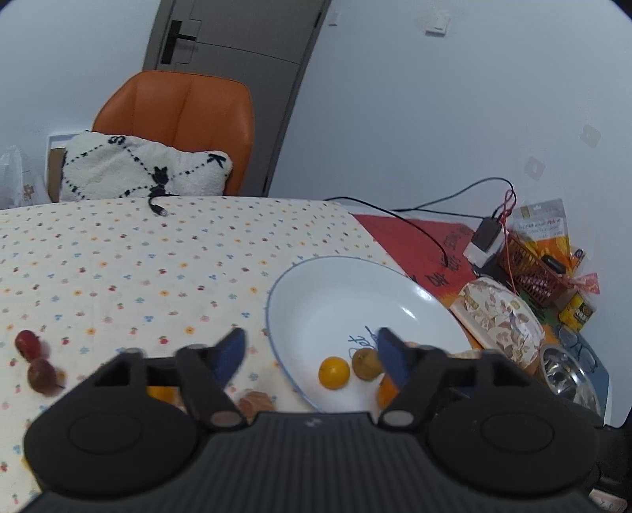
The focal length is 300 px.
Any idea how far the brownish fruit @ (x=366, y=364) is from the dotted desk @ (x=138, y=257) in cm?
25 cm or so.

What's the camera depth reading for pixel (x=202, y=30) in cm?
About 105 cm.

what depth is the dotted desk @ (x=138, y=257) at
Report lengths in cm.
About 28 cm from the camera.

Need to know the nearer one: the brownish fruit @ (x=366, y=364) or pixel (x=348, y=15).
The brownish fruit @ (x=366, y=364), by the look of it.

From where this photo was taken, how far away is pixel (x=318, y=175) in cm?
Roughly 145 cm.

Need the camera-distance difference: pixel (x=123, y=60) minus pixel (x=503, y=242). Report lengths in cm.
Pixel (x=123, y=60) is 39 cm farther back.

Can you measure pixel (x=318, y=175) to pixel (x=123, y=60) in cm?
That's roughly 121 cm.

Can you estimate how far pixel (x=333, y=69) is from pixel (x=202, y=30) in cm?
72 cm

